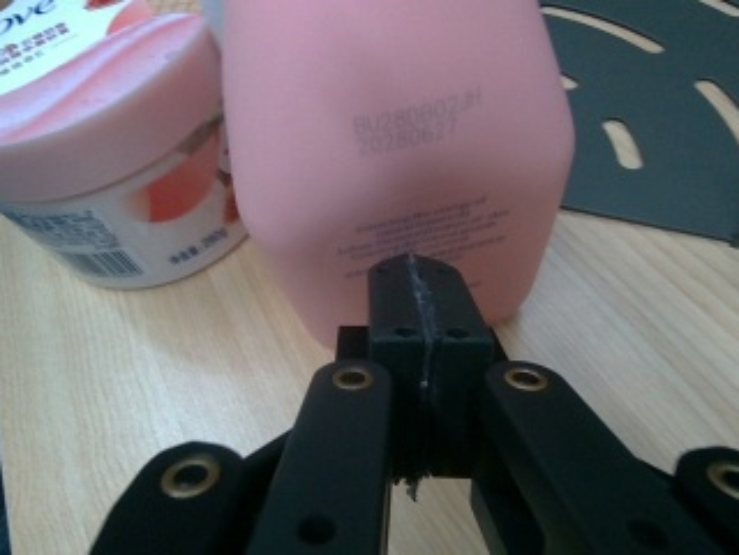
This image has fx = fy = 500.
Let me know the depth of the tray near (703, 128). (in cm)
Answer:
around 17.9 centimetres
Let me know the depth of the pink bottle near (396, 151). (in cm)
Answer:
around 10.2 centimetres
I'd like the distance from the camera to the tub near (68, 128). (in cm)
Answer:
around 12.0 centimetres
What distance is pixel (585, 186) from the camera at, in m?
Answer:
around 0.172 metres
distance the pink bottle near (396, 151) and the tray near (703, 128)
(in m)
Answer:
around 0.139 metres
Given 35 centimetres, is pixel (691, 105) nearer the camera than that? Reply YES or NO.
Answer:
YES
